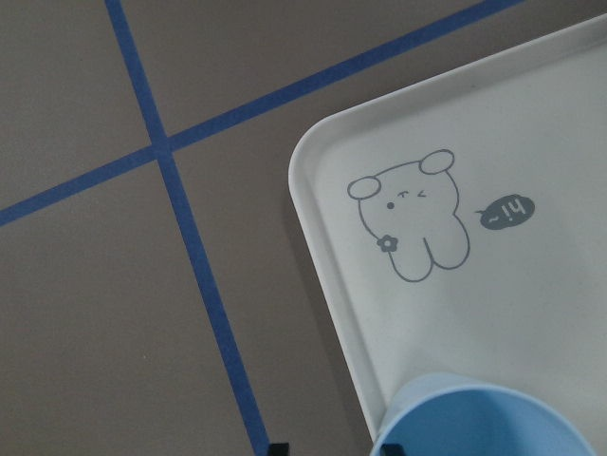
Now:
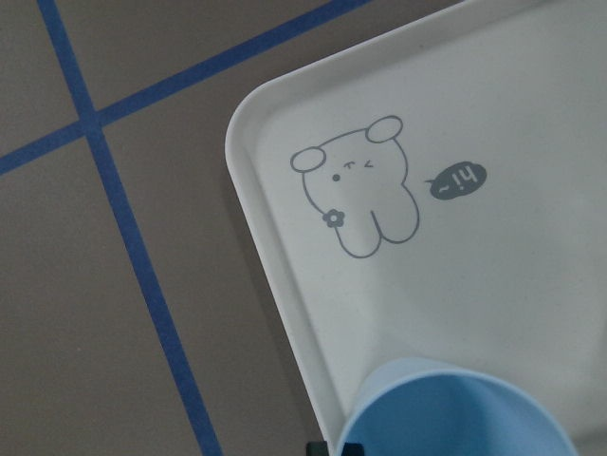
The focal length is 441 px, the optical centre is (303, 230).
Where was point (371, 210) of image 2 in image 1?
[423, 237]
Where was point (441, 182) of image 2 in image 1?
[491, 213]
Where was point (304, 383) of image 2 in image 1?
[356, 398]
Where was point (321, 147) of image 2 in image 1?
[377, 177]
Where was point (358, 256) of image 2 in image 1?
[411, 279]
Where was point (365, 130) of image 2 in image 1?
[419, 162]
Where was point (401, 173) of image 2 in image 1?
[453, 203]
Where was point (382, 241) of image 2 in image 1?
[434, 267]
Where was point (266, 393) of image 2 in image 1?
[320, 407]
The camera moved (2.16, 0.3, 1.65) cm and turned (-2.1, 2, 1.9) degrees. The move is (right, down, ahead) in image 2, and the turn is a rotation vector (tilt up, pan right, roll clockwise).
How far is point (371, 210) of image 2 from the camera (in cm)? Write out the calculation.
In image 1: (423, 237)
Lens distortion: small
With the camera's turn undone = (423, 237) rotated by (2.1, -2, -1.9) degrees = (407, 217)
Disparity in x = 407 - 371 = 36 px
Pixels from centre = 407 - 303 = 104 px
Depth = (focal length * move right - pixels from centre * move ahead) / disparity = (441 * 2.16 - 104 * 1.65) / 36 = (952.56 - 171.6) / 36 = 780.96 / 36 = 21.7 cm
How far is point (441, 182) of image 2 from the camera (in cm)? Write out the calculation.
In image 1: (491, 213)
Lens distortion: small
With the camera's turn undone = (491, 213) rotated by (2.1, -2, -1.9) degrees = (473, 191)
Disparity in x = 473 - 441 = 32 px
Pixels from centre = 473 - 303 = 170 px
Depth = (focal length * move right - pixels from centre * move ahead) / disparity = (441 * 2.16 - 170 * 1.65) / 32 = (952.56 - 280.5) / 32 = 672.06 / 32 = 21.0 cm
